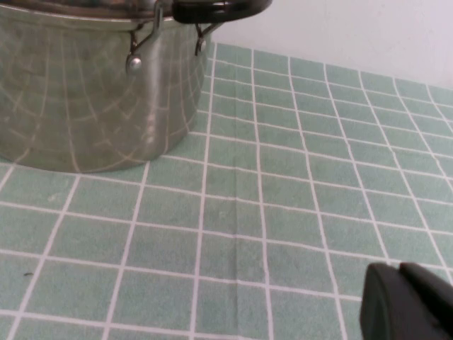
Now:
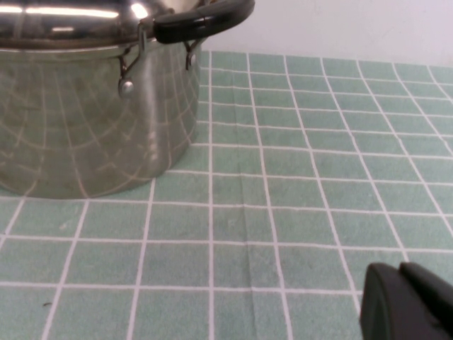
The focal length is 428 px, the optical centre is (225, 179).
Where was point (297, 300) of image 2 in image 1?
[281, 298]
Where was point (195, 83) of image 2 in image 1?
[201, 72]
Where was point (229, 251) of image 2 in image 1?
[218, 242]
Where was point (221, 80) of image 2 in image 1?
[224, 73]
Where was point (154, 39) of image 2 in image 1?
[170, 18]
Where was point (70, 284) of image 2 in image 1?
[54, 257]
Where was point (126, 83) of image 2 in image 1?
[134, 60]
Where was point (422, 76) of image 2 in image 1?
[421, 95]
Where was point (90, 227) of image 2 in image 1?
[79, 202]
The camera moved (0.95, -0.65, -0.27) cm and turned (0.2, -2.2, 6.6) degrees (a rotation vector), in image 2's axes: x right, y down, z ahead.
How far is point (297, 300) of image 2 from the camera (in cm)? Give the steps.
In image 1: (281, 298)
Lens distortion: small
Corrected for the turn = (281, 298) rotated by (-0.2, 2.2, -6.6) degrees = (311, 292)
Parallax in x = 311 - 297 = 14 px
Pixels from centre = 311 - 225 = 86 px
Depth = (focal length · move right - pixels from centre · move ahead) / parallax = (428 · 0.95 - 86 · (-0.27)) / 14 = (406.6 - (-23.22)) / 14 = 429.82 / 14 = 30.7 cm
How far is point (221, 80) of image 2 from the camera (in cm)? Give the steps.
In image 1: (224, 73)
Lens distortion: small
Corrected for the turn = (224, 73) rotated by (-0.2, 2.2, -6.6) degrees = (228, 74)
Parallax in x = 228 - 221 = 7 px, too small to triangulate
Estimated depth ≈ 53.8 cm
